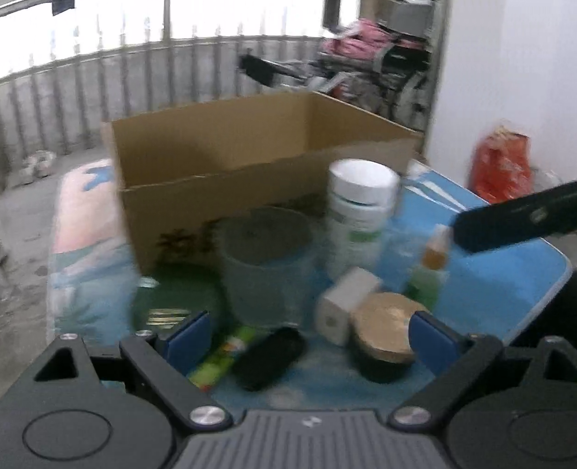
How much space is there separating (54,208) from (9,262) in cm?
41.7

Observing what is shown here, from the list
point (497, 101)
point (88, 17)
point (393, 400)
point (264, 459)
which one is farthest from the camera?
point (88, 17)

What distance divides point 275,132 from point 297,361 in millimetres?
366

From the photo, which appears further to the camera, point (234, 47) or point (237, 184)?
point (234, 47)

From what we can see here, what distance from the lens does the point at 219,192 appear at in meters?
0.268

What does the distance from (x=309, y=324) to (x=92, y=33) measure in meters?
2.269

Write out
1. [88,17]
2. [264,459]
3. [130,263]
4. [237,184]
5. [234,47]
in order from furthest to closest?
[234,47], [88,17], [130,263], [237,184], [264,459]

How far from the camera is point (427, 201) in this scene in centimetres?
46.4

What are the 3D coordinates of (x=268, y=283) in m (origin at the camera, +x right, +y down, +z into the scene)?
(-0.014, 0.033, 0.234)

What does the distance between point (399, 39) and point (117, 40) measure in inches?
65.90

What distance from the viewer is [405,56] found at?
157.0 cm

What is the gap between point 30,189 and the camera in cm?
157.0

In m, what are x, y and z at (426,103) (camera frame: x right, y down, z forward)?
(0.745, -0.723, 1.709)

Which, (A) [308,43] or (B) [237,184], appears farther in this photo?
(A) [308,43]

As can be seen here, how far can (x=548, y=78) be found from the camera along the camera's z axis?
1.234 m

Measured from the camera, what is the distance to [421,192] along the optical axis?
48.7 cm

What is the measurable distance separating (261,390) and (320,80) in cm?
158.7

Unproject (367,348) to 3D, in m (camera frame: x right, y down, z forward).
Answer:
(0.053, 0.078, 0.225)

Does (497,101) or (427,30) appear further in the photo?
(427,30)

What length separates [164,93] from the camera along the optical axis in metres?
2.086

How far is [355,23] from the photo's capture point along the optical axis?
1.583m

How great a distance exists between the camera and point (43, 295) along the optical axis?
966mm

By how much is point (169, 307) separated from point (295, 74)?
170.5cm
